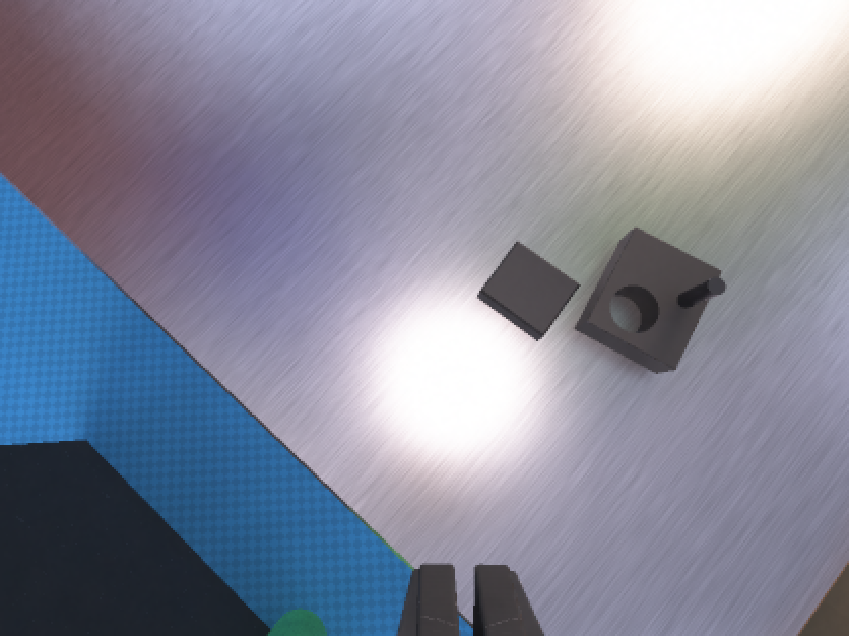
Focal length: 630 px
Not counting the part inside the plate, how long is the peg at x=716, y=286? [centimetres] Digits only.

3.9

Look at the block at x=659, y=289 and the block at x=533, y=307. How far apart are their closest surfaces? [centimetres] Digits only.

1.1

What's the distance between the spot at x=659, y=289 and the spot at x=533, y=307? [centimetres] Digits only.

7.0

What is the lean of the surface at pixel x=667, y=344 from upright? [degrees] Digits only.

90

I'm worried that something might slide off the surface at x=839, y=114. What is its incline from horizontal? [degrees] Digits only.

0

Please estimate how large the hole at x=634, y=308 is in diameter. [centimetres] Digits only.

2.7

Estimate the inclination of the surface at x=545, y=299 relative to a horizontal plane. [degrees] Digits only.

0

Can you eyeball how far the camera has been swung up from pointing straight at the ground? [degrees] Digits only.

9

